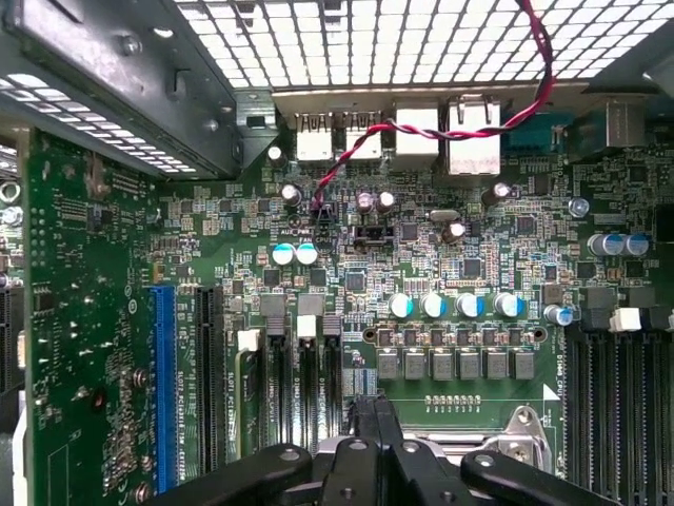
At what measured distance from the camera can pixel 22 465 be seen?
99mm

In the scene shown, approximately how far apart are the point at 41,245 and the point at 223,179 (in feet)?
0.265

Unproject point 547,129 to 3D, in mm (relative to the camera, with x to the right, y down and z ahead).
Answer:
(79, -49, 154)

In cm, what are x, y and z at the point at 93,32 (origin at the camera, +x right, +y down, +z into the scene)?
(-4.6, -4.3, 7.8)

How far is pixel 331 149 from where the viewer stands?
151 millimetres

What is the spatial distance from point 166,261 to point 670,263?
19.9 centimetres

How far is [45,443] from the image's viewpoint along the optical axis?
0.101 metres

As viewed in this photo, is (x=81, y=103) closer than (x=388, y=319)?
Yes

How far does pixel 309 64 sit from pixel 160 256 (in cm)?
9.8

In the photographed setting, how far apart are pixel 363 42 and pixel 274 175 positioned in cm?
7.4

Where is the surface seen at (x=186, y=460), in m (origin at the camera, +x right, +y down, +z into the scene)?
(-0.060, 0.081, 0.169)

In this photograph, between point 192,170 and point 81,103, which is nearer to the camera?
point 81,103

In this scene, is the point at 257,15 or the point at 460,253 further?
the point at 460,253

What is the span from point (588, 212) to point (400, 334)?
0.088 metres

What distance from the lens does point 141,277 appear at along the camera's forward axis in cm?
14.8

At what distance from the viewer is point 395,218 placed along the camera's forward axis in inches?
6.51

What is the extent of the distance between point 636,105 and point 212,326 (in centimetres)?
16.8

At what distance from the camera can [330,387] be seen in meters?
0.163

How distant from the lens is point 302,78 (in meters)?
0.124

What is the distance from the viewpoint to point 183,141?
0.121 m

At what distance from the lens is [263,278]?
0.167 metres
